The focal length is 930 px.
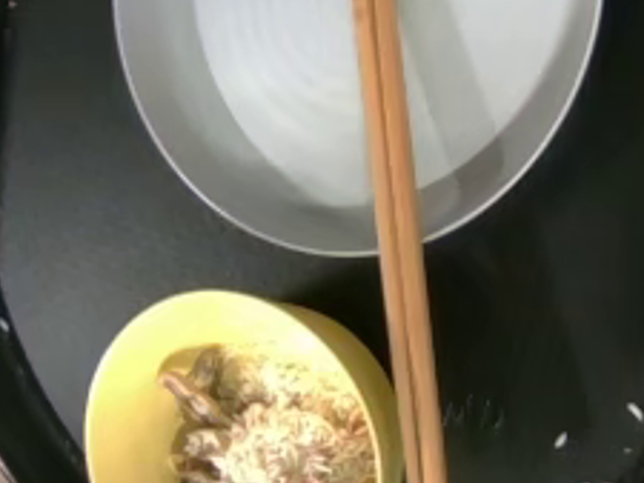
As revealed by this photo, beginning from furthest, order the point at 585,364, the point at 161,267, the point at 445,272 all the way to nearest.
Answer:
the point at 161,267 → the point at 445,272 → the point at 585,364

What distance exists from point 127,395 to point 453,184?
146 mm

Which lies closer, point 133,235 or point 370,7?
point 370,7

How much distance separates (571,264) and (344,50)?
113 mm

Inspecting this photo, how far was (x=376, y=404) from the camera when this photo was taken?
0.30 meters

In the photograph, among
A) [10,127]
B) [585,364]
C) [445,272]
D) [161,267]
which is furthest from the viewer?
[10,127]

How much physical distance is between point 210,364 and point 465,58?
0.15 m

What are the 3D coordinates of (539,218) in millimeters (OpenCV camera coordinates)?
(75, -8, 314)

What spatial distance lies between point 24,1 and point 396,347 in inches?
9.01

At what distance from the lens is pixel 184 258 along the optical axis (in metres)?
0.39

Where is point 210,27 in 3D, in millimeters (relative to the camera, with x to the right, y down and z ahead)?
(-41, -82, 371)

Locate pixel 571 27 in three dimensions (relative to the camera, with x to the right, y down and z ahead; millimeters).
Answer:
(82, -71, 299)

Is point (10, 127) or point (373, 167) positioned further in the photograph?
point (10, 127)

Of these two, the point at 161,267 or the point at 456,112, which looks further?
the point at 161,267

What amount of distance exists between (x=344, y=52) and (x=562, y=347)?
13.2 centimetres

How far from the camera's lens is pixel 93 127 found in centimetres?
40.7

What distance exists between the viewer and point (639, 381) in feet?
0.99

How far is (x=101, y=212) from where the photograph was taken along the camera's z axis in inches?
16.10

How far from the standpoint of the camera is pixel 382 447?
298 mm

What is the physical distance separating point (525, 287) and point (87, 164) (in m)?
0.20

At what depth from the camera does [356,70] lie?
0.34 metres

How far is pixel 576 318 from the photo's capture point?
12.21 inches

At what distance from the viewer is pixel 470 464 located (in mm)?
334
